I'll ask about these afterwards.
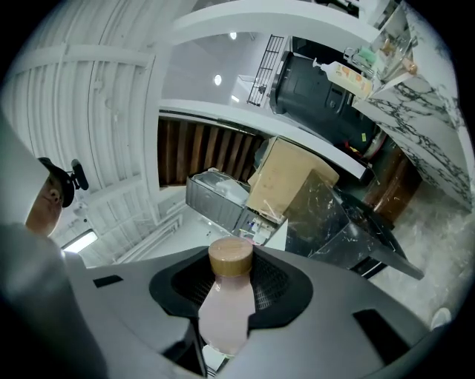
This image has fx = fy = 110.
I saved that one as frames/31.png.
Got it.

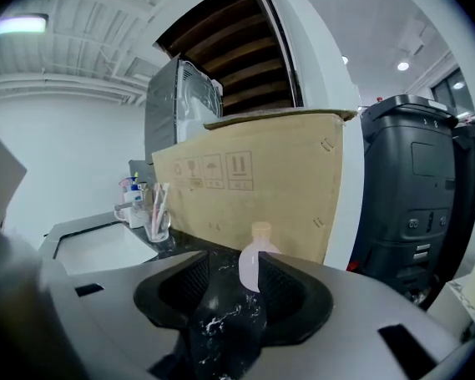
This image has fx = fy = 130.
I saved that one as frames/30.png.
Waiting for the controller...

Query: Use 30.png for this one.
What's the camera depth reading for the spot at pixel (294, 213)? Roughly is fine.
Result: Around 21 centimeters
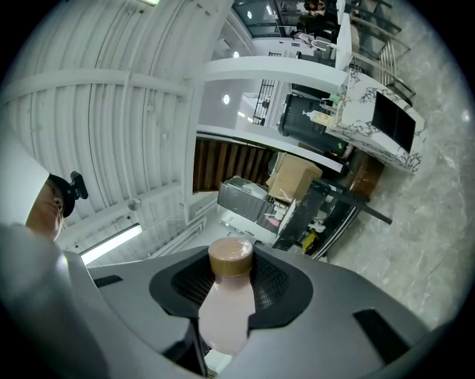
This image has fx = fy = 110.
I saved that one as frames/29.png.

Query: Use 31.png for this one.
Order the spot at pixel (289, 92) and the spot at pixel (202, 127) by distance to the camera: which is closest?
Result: The spot at pixel (289, 92)
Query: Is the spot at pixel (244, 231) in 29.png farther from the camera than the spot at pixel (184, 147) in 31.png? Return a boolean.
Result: True
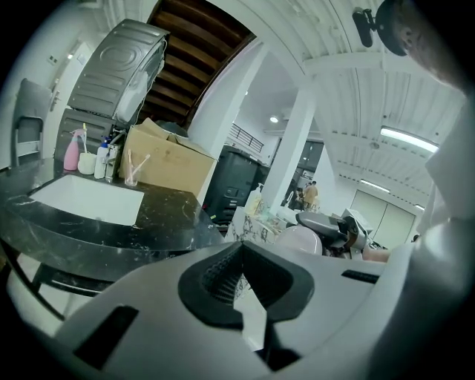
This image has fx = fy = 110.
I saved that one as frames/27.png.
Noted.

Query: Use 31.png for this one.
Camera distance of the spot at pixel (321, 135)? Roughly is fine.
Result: Around 87 centimeters
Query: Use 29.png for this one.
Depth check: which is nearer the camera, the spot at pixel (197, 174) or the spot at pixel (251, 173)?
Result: The spot at pixel (197, 174)
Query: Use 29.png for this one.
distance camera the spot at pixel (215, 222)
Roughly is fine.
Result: Around 374 centimeters
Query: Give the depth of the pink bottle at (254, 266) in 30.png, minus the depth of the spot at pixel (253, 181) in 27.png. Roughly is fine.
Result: -133 centimeters
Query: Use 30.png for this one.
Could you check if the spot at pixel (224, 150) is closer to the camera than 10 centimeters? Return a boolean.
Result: False
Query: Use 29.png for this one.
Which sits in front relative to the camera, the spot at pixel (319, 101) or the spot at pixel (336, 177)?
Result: The spot at pixel (319, 101)
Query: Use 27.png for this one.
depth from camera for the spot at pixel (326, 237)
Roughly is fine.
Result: Around 17 centimeters
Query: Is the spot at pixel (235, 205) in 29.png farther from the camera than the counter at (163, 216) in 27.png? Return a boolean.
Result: True
